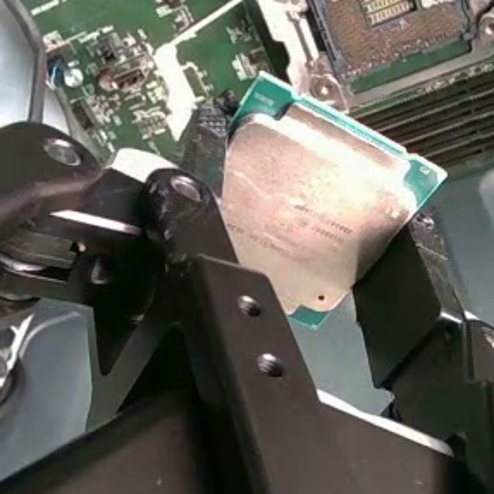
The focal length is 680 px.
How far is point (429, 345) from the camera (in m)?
0.126
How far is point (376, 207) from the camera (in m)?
0.143
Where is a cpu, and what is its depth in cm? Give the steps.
Position in the image: (324, 197)
Edges: (231, 126), (380, 254)
Size in the image = √((380 − 231)² + (254 − 126)²) = 196 px
Physical size ≈ 4.2 cm
Depth = focal length × physical size ÷ size in the image = 680 × 4.2 ÷ 196 = 14.6 cm
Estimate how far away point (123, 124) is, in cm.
30.7
